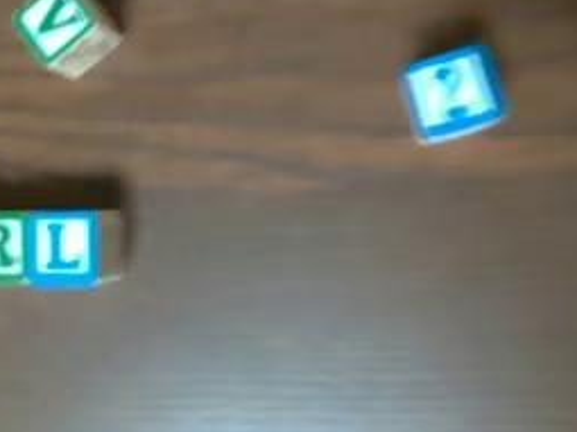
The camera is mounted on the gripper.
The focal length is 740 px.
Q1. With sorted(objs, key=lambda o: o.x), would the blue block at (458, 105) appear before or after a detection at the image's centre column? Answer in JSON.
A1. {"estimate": "after"}

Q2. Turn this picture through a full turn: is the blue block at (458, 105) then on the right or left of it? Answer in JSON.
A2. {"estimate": "right"}

